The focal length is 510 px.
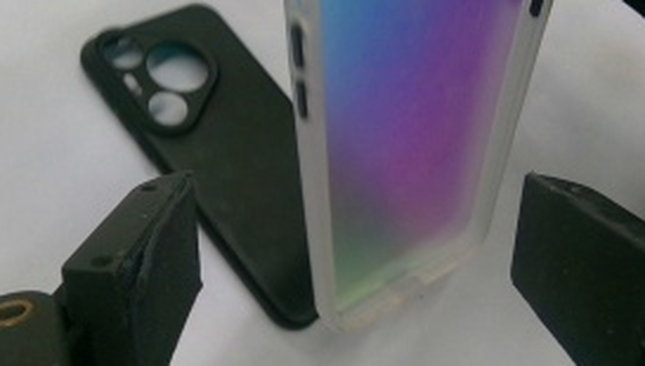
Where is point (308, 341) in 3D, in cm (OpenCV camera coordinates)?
(-0.6, 6.8, 21.7)

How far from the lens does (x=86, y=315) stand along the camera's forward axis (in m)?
0.067

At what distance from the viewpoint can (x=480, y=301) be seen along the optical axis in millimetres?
259

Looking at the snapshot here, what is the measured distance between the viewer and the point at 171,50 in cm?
25.4

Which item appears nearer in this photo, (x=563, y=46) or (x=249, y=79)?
(x=249, y=79)

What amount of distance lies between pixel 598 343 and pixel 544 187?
29 millimetres

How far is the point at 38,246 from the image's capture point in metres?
0.195

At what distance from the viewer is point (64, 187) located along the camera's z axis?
0.209m

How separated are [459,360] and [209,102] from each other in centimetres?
16.9

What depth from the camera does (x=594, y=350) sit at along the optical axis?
8.4cm

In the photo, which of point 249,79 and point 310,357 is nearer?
point 310,357

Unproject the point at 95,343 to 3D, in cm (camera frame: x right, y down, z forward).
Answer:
(-3.1, 2.2, 6.8)

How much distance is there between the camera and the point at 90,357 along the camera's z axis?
0.067 meters

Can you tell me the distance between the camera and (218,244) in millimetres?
220

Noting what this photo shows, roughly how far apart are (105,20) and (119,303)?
22.8 centimetres

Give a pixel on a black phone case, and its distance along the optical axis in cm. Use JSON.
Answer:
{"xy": [211, 140], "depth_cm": 23.3}

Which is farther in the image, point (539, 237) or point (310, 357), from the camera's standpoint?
point (310, 357)
